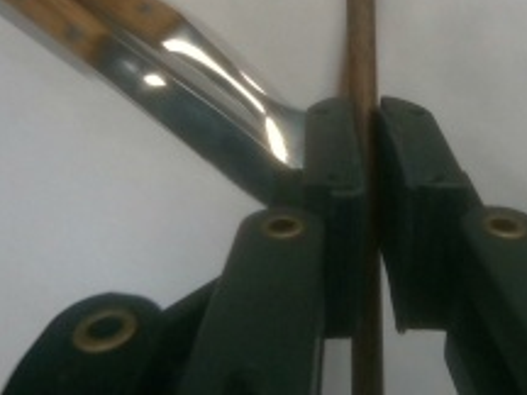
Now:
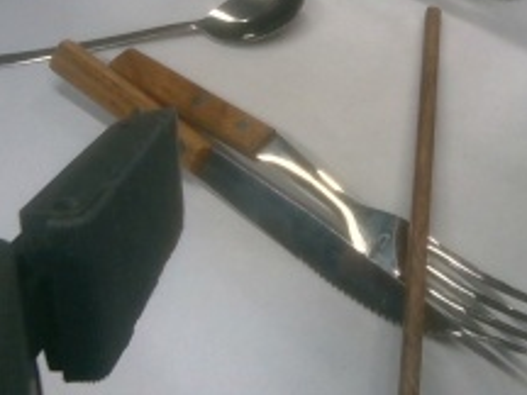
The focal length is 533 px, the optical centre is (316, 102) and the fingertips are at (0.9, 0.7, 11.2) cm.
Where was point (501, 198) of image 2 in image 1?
[434, 99]
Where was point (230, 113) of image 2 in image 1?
out of view
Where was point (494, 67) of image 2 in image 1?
out of view
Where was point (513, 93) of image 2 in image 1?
out of view
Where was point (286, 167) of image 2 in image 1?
[196, 59]
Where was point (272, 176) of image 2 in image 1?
[179, 70]
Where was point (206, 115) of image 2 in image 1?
out of view
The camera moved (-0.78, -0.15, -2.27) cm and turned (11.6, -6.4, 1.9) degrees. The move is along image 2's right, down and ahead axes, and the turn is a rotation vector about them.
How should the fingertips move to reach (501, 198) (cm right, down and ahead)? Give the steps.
Same point in image 1: (434, 99)
Lens distortion: small
Without the rotation = (434, 99) rotated by (-11.6, 6.4, -1.9) degrees = (503, 205)
Disparity in y = 205 − 198 = 7 px, too small to triangulate
Depth by eye ≈ 18.6 cm
Right of the camera = (x − centre x) × depth / focal length = (501 − 316) × 18.6 / 533 = 6.5 cm
Down from the camera = (y − centre y) × depth / focal length = (198 − 102) × 18.6 / 533 = 3.4 cm
From the fingertips = (right, down, depth) − fingertips = (6.5, 3.4, 18.6) − (0.9, 0.7, 11.2) = (5.6, 2.7, 7.4) cm
If I closed now, would that point be between the fingertips? no
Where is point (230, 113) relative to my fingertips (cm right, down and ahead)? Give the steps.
Same point in image 1: out of view, so can't triangulate
Depth by eye ≈ 19.9 cm
Right of the camera = (x − centre x) × depth / focal length = (230 − 316) × 19.9 / 533 = -3.2 cm
Down from the camera = (y − centre y) × depth / focal length = (113 − 102) × 19.9 / 533 = 0.4 cm
From the fingertips = (right, down, depth) − fingertips = (-3.2, 0.4, 19.9) − (0.9, 0.7, 11.2) = (-4.1, -0.3, 8.7) cm
If I closed now, would that point be between the fingertips? no
